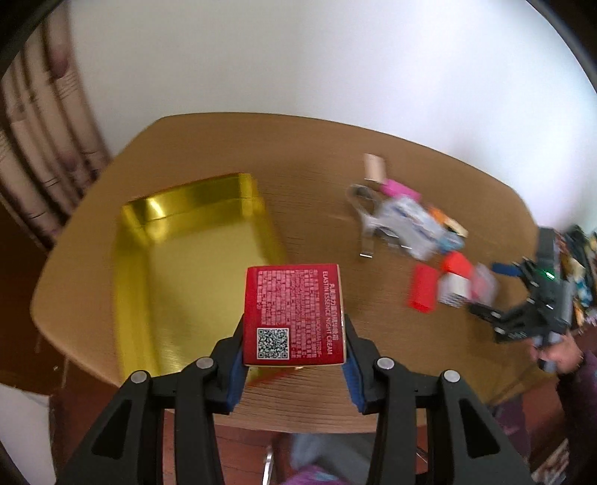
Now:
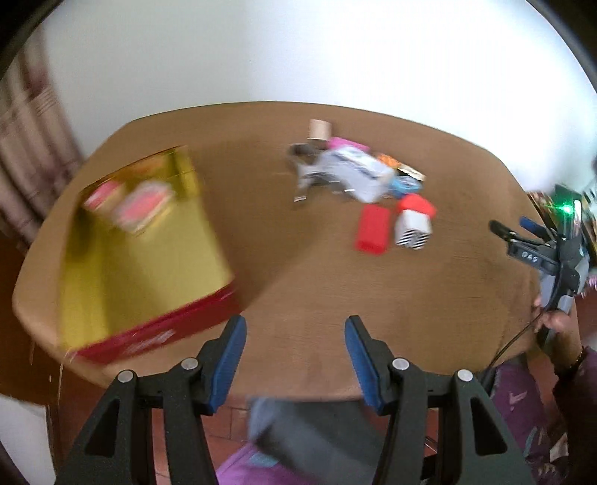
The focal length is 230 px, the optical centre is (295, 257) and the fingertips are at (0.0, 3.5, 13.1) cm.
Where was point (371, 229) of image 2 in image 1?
[421, 288]
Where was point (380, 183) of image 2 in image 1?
[433, 243]
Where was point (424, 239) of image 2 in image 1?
[464, 299]
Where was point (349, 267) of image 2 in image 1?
[401, 325]
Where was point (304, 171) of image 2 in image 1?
[367, 221]
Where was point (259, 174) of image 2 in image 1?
[320, 217]
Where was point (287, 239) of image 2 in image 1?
[352, 296]
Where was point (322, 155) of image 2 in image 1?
[383, 205]
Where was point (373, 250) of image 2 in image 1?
[421, 308]
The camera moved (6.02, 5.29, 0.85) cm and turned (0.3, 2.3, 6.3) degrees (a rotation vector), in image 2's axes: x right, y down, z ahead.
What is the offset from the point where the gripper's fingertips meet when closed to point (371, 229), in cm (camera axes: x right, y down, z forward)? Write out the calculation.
Match in image 1: (421, 288)
Lens distortion: too large to triangulate
Depth by eye ≈ 22.6 cm
Right of the camera ≈ 7.8 cm
Down from the camera ≈ -2.8 cm
Offset = (right, down, depth) − fingertips = (7.8, -2.8, 22.6) − (0.0, 3.5, 13.1) = (7.8, -6.3, 9.5) cm
Would the fingertips close on that exact spot? no
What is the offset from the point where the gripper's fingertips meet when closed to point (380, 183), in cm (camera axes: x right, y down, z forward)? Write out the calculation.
Match in image 1: (433, 243)
Lens distortion: noticeable, but triangulation still works here
Corrected for the turn = (433, 243) rotated by (-0.3, -2.3, -6.3) degrees = (418, 230)
Disparity in y = 230 − 183 = 47 px
Pixels from centre = 230 − 257 = -27 px
Depth = (focal length × move down − pixels from centre × move ahead) / disparity = (230 × 5.29 − (-27) × 0.85) / 47 = (1216.7 − (-22.95)) / 47 = 1239.65 / 47 = 26.4 cm
Right of the camera ≈ 10.6 cm
Down from the camera ≈ -9.2 cm
Offset = (right, down, depth) − fingertips = (10.6, -9.2, 26.4) − (0.0, 3.5, 13.1) = (10.6, -12.7, 13.3) cm
Would the fingertips close on that exact spot? no
